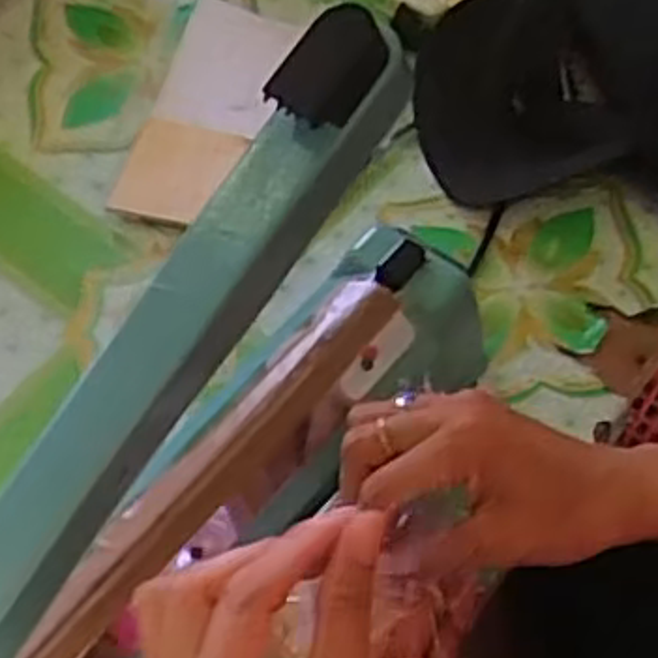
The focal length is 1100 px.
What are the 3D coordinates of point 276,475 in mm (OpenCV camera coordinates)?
(-25, 69, 520)

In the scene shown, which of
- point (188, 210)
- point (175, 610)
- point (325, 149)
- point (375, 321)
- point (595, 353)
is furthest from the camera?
point (188, 210)

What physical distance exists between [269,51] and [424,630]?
0.409 m

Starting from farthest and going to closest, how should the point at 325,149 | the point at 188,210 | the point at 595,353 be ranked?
the point at 188,210 → the point at 595,353 → the point at 325,149

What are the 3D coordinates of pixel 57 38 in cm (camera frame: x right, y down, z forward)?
(-17.6, -18.8, 72.8)

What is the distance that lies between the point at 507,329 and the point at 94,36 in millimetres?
337

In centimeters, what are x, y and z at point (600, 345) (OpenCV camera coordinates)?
(14.8, 0.9, 59.4)

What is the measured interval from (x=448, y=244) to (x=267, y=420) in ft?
0.673

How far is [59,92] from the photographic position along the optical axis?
0.708 m

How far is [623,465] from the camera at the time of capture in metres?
0.429

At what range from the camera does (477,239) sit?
643 millimetres

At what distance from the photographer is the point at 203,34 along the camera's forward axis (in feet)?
2.353

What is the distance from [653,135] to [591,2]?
0.095 metres

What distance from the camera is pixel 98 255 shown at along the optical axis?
644mm

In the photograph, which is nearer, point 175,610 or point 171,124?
point 175,610

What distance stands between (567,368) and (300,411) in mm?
168

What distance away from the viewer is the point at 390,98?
0.408m

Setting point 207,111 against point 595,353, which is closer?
point 595,353

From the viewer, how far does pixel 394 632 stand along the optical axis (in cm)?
45.5

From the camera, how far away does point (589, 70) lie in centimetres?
65.0

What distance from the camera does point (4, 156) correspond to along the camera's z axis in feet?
2.257

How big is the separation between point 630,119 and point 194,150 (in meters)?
0.256
